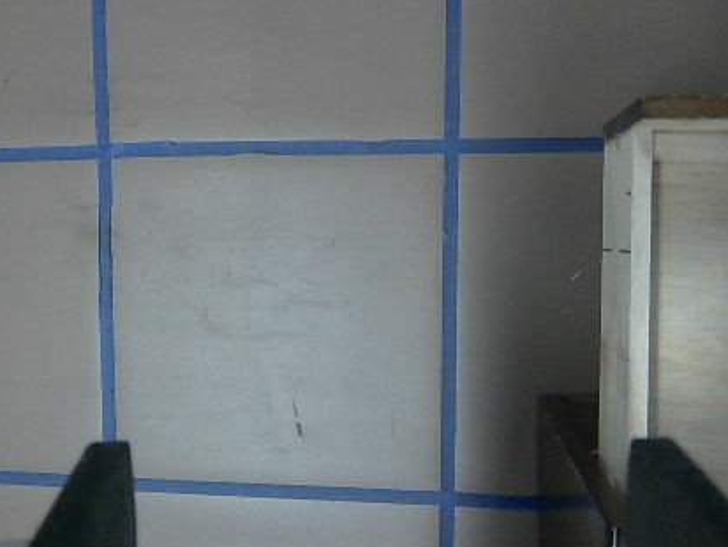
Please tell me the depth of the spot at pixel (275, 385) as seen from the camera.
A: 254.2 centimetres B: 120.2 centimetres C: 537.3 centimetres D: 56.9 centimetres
D
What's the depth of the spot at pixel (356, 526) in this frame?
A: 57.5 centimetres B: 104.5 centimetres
A
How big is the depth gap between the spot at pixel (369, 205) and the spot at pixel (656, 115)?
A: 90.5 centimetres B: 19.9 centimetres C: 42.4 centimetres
B
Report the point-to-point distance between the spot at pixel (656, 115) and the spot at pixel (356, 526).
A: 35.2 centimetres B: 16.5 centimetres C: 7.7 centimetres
A
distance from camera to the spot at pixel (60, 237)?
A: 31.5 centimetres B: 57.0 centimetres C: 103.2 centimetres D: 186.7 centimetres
B
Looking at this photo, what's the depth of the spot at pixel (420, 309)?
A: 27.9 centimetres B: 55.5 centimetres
B
